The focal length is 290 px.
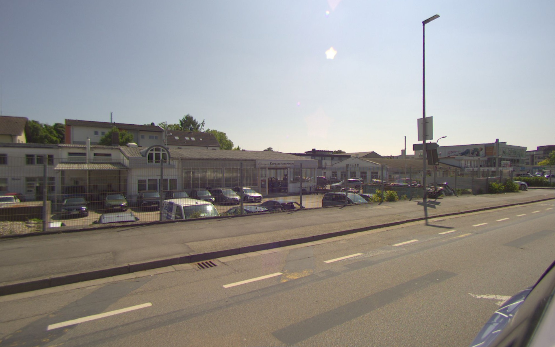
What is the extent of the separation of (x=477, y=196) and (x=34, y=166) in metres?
42.4

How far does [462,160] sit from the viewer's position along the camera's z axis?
7780cm

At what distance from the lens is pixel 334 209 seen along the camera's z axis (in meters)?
10.7

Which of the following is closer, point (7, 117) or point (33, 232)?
point (33, 232)

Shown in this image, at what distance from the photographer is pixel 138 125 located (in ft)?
220

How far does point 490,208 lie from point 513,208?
1.41m

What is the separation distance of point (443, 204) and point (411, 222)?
5001 millimetres

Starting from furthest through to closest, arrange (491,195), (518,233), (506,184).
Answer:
(506,184)
(491,195)
(518,233)

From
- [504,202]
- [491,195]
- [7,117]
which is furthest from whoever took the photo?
[7,117]

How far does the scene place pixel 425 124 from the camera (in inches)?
598

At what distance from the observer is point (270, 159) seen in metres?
37.8

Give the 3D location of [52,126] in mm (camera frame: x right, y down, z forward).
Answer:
(-50834, -9600, 66004)

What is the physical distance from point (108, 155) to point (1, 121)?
34206mm

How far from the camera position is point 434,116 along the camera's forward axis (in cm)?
1508

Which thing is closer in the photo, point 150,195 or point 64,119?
point 150,195

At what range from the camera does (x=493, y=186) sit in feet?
67.6

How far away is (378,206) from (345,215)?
2908 millimetres

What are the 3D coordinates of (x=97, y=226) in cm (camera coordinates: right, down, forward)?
(-453, 139, 736)

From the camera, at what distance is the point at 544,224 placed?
8489mm

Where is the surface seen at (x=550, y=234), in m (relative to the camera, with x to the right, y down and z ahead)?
(6.72, 1.51, 6.97)

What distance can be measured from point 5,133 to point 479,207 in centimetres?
6798

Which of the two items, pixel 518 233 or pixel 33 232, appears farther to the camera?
pixel 518 233

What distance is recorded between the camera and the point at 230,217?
8.77 metres
